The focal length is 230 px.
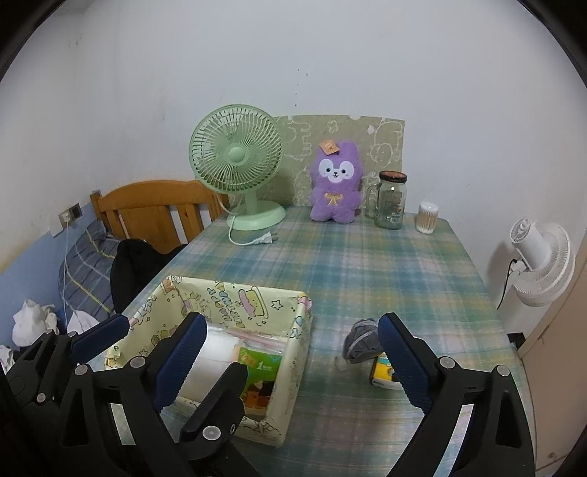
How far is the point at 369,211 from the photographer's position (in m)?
0.62

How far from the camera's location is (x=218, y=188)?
50.6 cm

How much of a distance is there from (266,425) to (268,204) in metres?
0.62

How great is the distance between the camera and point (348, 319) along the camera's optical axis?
0.33 metres

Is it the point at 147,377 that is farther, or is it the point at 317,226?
the point at 317,226

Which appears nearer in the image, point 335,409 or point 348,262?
point 335,409

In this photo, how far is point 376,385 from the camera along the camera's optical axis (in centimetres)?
22.7

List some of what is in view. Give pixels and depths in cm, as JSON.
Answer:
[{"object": "plaid tablecloth", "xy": [367, 264], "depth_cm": 43.5}, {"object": "small yellow printed packet", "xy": [383, 372], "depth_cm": 22.2}]

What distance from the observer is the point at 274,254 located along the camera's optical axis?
1.615 feet

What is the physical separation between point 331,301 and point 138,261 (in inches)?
30.93

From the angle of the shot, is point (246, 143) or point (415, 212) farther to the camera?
point (415, 212)

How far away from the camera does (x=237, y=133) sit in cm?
43.3

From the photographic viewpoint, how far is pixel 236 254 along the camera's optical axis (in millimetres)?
503

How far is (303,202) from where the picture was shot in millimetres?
701

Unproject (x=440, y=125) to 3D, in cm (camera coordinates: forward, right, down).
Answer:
(45.6, 41.6, -35.6)

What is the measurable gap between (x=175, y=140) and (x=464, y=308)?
95.3cm

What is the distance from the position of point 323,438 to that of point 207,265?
1.328 ft

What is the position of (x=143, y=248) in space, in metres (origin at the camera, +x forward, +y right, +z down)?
(0.796, -0.613, -0.017)
